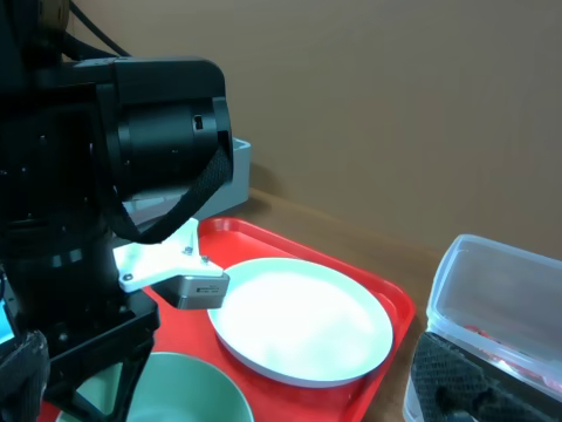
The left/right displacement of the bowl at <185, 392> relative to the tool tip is 3.4 cm to the left.
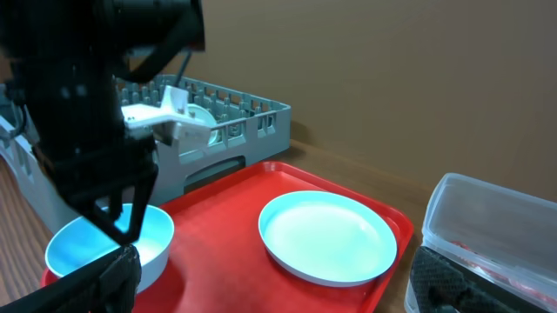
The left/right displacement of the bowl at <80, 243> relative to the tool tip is 21.7 cm to the left.
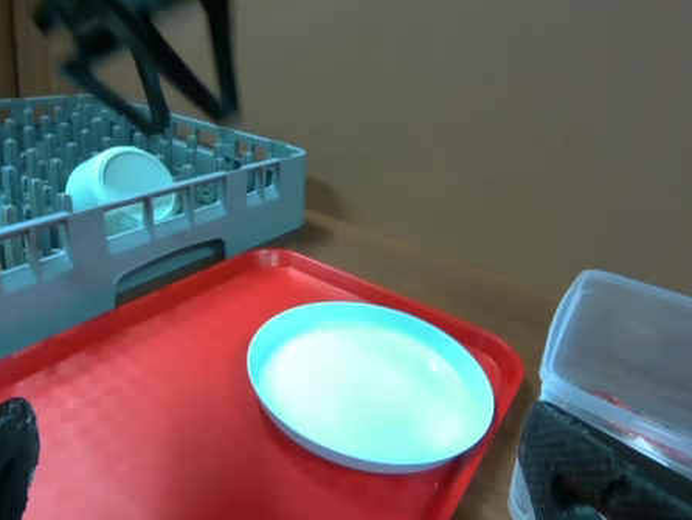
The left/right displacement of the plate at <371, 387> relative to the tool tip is 7.0 cm to the right.
